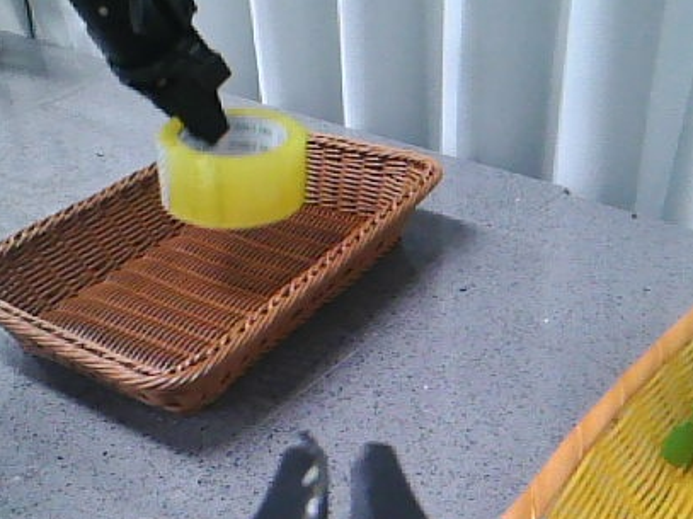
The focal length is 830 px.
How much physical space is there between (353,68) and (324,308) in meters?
0.36

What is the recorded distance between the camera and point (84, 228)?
0.67 meters

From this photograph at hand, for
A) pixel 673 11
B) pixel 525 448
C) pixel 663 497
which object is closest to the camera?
pixel 663 497

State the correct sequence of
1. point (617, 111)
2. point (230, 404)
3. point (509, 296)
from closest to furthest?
point (230, 404) → point (509, 296) → point (617, 111)

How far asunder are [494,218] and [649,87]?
0.563 ft

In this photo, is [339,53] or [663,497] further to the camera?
[339,53]

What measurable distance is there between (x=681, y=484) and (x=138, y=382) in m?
0.31

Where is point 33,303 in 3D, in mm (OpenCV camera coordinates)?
(-240, 34, 635)

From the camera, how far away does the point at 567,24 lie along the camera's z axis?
0.75 metres

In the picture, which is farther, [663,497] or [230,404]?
[230,404]

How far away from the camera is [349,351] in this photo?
0.60 metres

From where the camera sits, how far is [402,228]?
2.243 feet

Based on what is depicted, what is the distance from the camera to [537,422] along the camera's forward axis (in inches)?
20.68

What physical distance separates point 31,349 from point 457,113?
1.506 ft

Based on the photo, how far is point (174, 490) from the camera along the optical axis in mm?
496

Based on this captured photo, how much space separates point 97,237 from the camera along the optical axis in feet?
2.21

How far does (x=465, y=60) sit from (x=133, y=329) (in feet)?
1.34

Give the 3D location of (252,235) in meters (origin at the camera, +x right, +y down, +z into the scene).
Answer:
(-0.082, -0.021, 0.724)

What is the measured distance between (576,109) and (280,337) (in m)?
0.36

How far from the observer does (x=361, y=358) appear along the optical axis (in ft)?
1.93

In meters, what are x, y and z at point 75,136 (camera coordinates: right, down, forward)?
(-0.319, -0.144, 0.983)

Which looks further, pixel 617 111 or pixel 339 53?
pixel 339 53

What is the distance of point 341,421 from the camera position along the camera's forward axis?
536 mm
